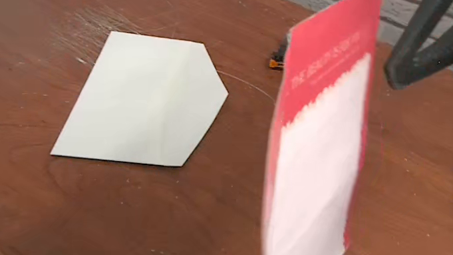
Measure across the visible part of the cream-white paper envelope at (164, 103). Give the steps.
Real span ≈ 15.7 cm
Edges: (80, 92), (217, 111)
Span in pixels = √((217 - 80)² + (111 - 92)²) = 138 px
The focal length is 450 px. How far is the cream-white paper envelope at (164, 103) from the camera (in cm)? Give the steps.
Distance from the camera = focal length · real span / span in pixels = 450 · 15.7 / 138 = 51.2 cm
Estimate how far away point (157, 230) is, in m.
0.40
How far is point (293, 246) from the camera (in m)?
0.16
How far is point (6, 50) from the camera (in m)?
0.55
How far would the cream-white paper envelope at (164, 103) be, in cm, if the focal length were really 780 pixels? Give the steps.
Distance from the camera = focal length · real span / span in pixels = 780 · 15.7 / 138 = 88.7 cm
